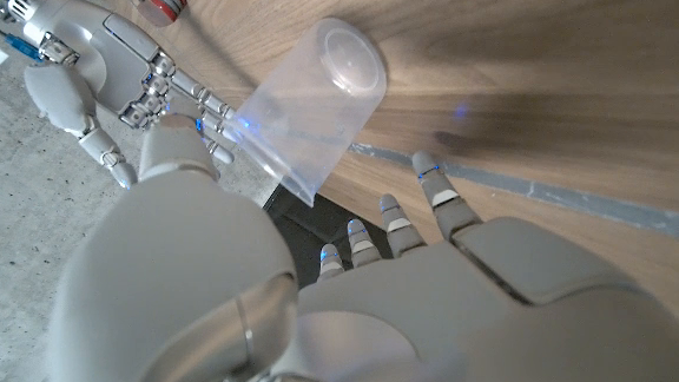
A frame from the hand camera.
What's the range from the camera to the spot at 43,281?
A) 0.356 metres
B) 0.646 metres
B

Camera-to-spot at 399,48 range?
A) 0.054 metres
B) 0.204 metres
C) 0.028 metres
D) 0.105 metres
B

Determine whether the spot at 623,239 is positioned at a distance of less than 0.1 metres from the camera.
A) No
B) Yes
A

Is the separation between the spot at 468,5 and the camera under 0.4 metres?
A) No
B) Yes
B

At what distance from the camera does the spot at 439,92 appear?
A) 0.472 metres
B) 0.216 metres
B

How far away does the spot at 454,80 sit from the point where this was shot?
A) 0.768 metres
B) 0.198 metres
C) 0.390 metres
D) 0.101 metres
B

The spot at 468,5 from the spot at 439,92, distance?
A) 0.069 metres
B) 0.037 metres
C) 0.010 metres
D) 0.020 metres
A

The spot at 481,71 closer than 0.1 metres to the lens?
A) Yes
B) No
B

